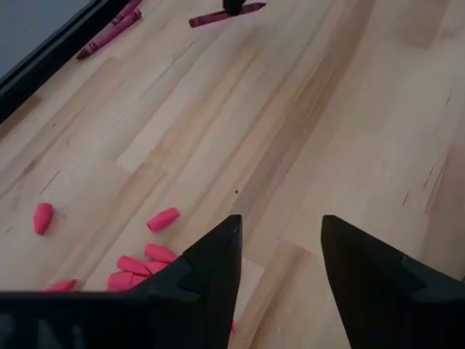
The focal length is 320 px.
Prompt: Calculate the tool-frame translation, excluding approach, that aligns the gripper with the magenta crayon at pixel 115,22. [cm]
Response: Go 17.5 centimetres left and 10.0 centimetres up.

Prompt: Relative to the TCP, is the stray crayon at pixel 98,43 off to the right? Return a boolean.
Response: False

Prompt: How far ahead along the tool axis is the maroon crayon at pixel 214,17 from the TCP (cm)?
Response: Roughly 27.6 centimetres.

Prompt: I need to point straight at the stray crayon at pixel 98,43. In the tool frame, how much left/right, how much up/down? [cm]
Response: Go 18.8 centimetres left and 7.7 centimetres up.

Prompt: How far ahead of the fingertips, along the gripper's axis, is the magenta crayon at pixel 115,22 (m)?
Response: About 0.299 metres along the axis.

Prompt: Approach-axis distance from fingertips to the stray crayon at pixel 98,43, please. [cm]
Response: Estimated 27.6 centimetres.

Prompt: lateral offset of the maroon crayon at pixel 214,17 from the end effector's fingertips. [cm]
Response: Approximately 5.8 centimetres left.

